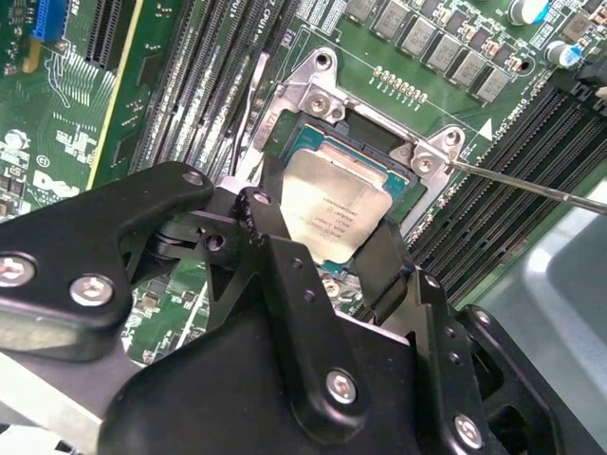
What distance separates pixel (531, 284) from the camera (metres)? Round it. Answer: 0.16 m
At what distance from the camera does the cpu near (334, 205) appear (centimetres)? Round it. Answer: 15 cm
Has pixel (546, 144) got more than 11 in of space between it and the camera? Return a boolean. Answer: False
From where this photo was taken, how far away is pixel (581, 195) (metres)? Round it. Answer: 0.15 m
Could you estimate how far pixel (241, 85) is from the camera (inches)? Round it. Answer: 5 in
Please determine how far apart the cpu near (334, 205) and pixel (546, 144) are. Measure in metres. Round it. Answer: 0.08 m
